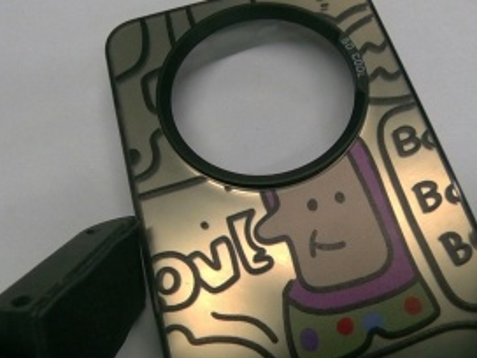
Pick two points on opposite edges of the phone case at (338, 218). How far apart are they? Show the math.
Physical size ≈ 7.0 cm
Opposite edges: (150, 254), (462, 195)
Size in the image = √((462 − 150)² + (254 − 195)²) = 318 px
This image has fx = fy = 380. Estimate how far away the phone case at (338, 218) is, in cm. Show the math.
Distance from the camera = focal length × physical size ÷ size in the image = 380 × 7.0 ÷ 318 = 8.4 cm
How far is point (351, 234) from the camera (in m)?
0.082
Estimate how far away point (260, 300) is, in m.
0.084
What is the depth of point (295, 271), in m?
0.088
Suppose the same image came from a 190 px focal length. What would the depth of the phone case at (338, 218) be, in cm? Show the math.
Distance from the camera = focal length × physical size ÷ size in the image = 190 × 7.0 ÷ 318 = 4.2 cm
